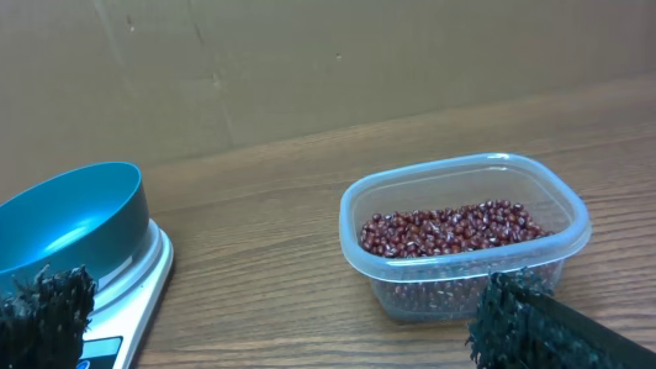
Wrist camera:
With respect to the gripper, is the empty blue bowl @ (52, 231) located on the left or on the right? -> Left
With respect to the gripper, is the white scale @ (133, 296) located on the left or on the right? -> Left
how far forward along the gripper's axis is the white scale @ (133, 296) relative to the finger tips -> 7.6 inches
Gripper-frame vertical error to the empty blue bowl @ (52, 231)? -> Down by 7.4 inches
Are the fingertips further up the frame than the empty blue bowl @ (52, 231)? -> No
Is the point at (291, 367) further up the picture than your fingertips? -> No
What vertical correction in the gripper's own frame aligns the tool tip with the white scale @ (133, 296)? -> Down by 7.8 inches
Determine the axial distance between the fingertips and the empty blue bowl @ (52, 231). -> 10.8 inches
